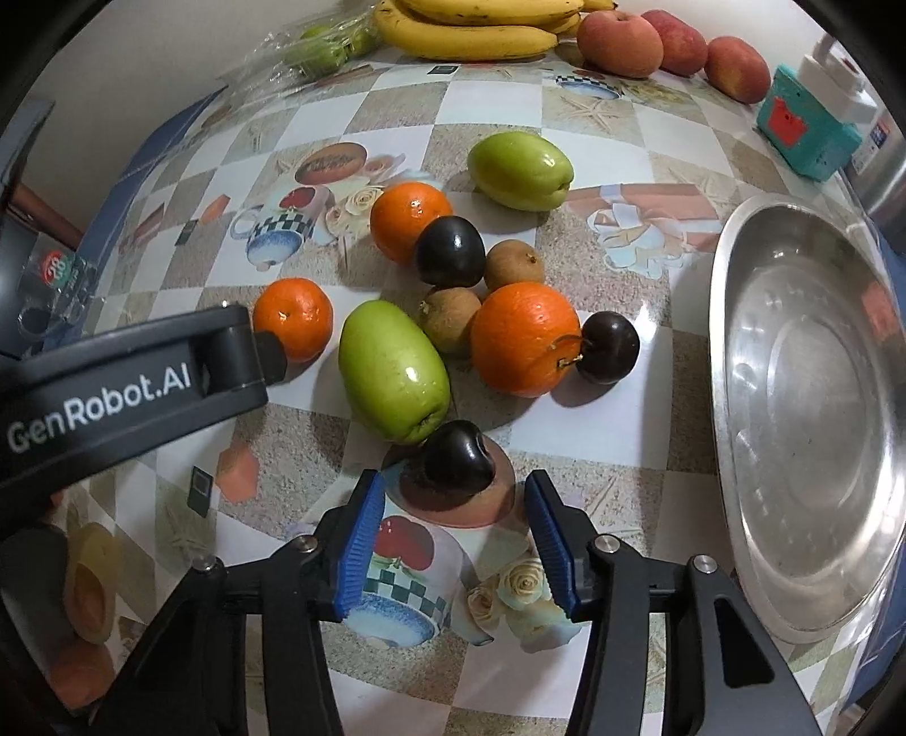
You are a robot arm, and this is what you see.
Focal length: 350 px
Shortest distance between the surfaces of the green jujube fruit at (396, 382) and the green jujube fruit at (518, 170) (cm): 6.9
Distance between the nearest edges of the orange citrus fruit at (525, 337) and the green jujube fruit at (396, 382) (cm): 1.0
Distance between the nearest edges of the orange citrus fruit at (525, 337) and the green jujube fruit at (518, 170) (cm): 5.1
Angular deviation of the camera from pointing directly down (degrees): 18
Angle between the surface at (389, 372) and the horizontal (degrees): 7
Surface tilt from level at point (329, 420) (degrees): 0
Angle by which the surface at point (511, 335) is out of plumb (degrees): 70
